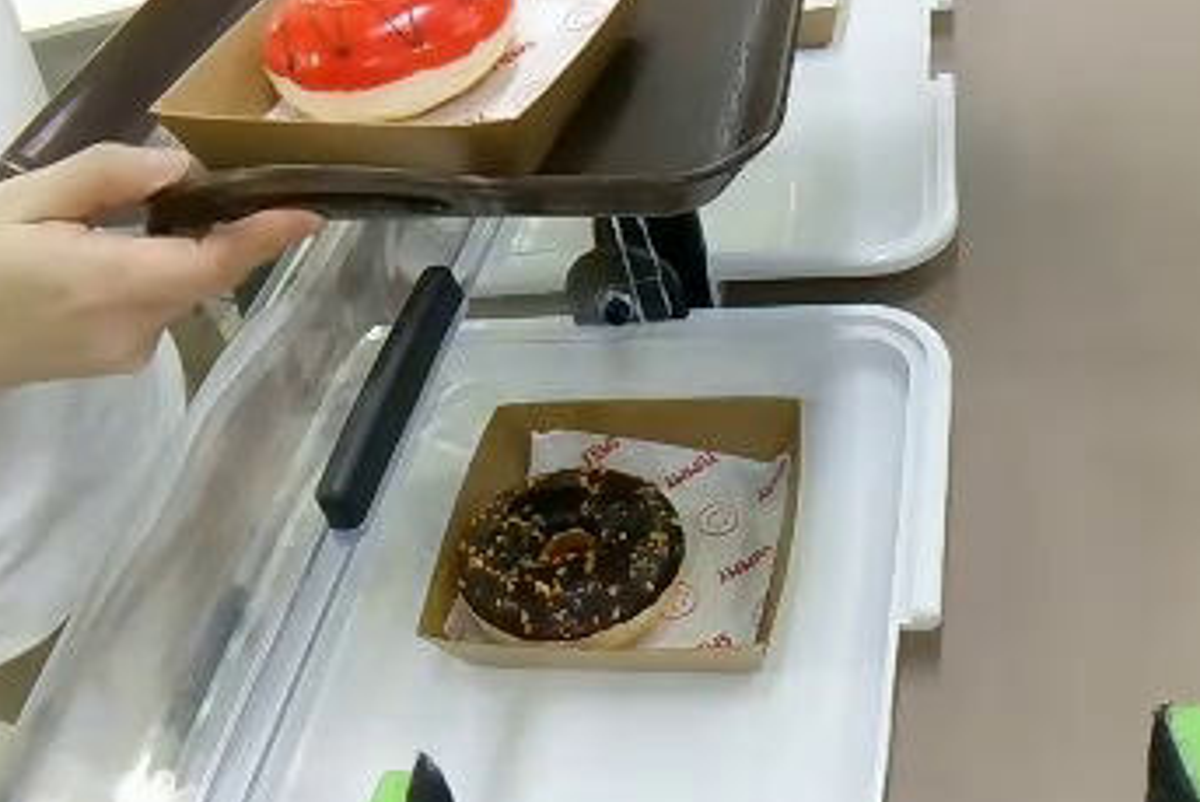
Prompt: If this image were a map with north pointing down, which of the chocolate donut at (572,562) or the red donut at (386,29) would lie further north?
(1) the chocolate donut
(2) the red donut
Response: 1

Prompt: With sorted(objs, key=lambda o: -o.x), would the red donut at (386,29) appear after or before a detection at the image's centre column?
(1) before
(2) after
Response: 2

Prompt: If the frame stays fixed, which way must the picture move to put the red donut at (386,29) in the centre, left or right?
(1) right
(2) left
Response: 1

Prompt: With a gradient filter shading the lower part of the frame, which of the red donut at (386,29) or the chocolate donut at (572,562) receives heavier shading?
(1) the chocolate donut
(2) the red donut
Response: 1

